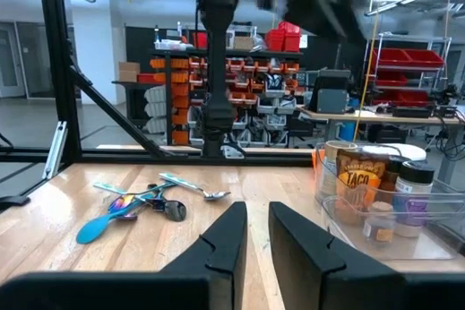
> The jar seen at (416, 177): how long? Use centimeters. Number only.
11.7
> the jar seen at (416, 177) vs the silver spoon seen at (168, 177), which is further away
silver spoon
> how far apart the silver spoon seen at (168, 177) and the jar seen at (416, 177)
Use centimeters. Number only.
45.5
